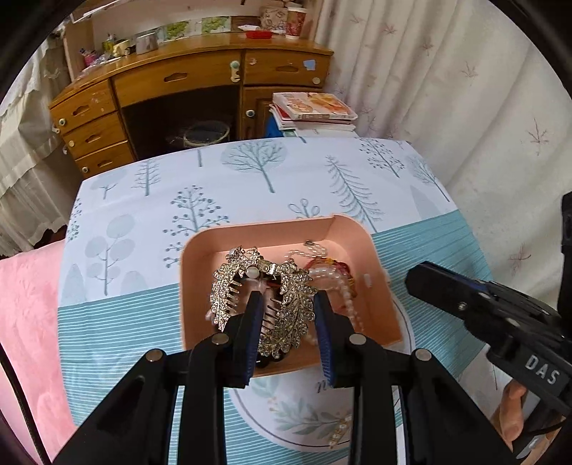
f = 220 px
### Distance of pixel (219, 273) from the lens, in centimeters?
14.4 centimeters.

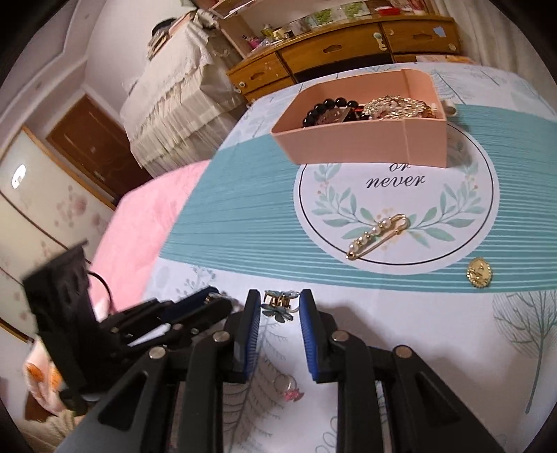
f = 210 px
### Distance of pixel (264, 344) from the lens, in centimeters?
14.9 centimeters.

